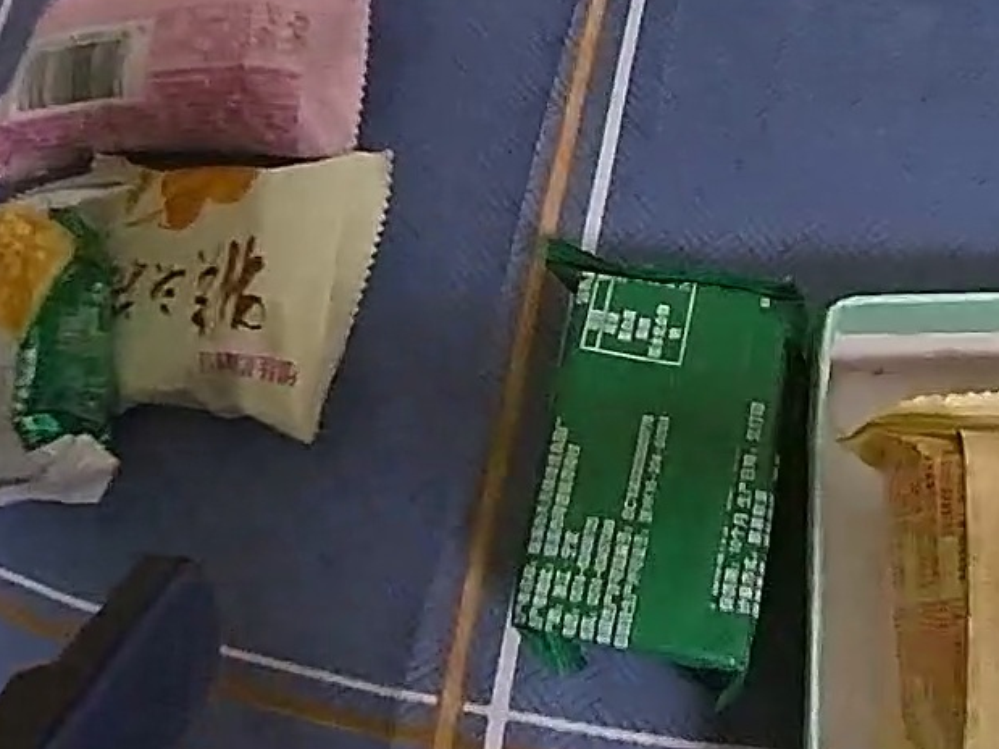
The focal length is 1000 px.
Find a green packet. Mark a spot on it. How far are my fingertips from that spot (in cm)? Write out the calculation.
Where the fingertips would meet: at (629, 543), depth: about 12.9 cm
Green packet: at (660, 473), depth: about 16.7 cm
Ahead = object depth - fingertip depth = 16.7 - 12.9 = 3.8 cm
Right of the fingertips: about 0.6 cm
Down from the fingertips: about -0.2 cm
Straight-line distance = sqrt(ahead^2 + right^2 + down^2) = sqrt(3.8^2 + 0.6^2 + (-0.2)^2) = 3.9 cm
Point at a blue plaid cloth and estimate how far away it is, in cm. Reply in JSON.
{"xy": [927, 37], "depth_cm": 23.1}
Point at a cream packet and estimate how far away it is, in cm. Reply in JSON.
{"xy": [241, 328], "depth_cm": 18.6}
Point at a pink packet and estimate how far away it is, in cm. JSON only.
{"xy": [192, 86], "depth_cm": 20.6}
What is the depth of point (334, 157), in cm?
21.5
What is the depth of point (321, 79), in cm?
21.4
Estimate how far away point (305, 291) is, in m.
0.187
